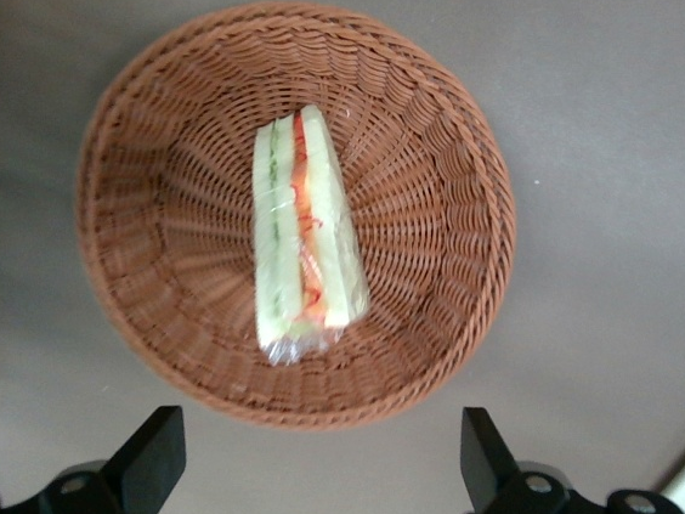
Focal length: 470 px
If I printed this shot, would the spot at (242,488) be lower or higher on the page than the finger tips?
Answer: Lower
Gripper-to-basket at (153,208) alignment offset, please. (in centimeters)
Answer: Left: 14 cm and up: 6 cm
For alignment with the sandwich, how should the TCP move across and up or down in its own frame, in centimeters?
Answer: Left: 2 cm and up: 5 cm
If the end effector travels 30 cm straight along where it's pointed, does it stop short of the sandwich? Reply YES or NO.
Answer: NO
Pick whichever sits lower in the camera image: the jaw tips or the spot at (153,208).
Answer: The jaw tips
